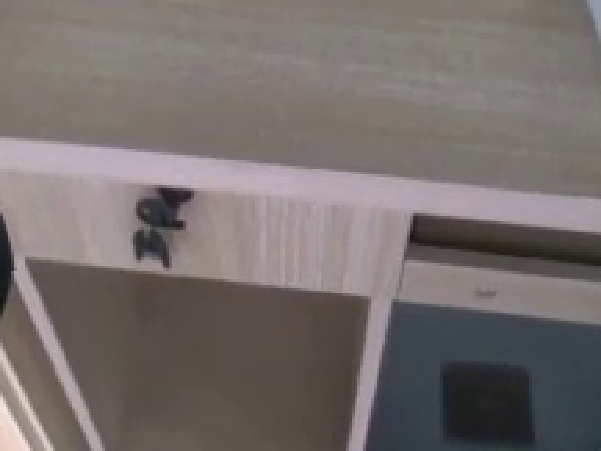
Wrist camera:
Question: From where this photo was taken, how far away is point column 571, row 408? Use mm. A rough figure will do. Number only.
Answer: 1184

Question: From where this photo was taken, how far away is point column 170, row 333? Use mm. A rough figure will do. Number only.
Answer: 1078

Question: From where this photo was taken, how far away is point column 128, row 233? Use mm. A rough figure will do. Number only.
Answer: 579

